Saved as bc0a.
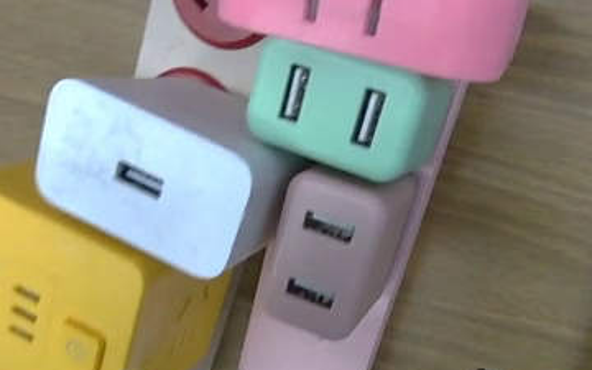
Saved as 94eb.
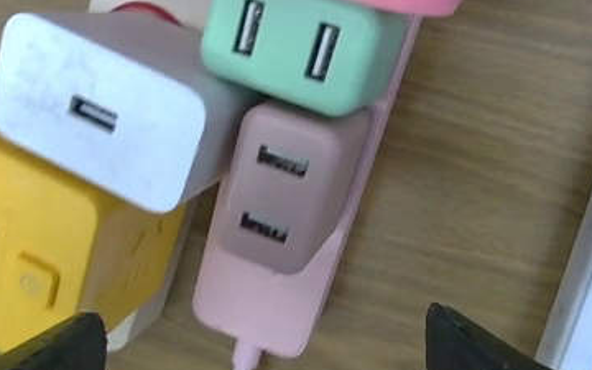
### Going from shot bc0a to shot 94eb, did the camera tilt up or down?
down

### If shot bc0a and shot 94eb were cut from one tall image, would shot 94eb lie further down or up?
down

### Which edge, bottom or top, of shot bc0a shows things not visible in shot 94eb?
top

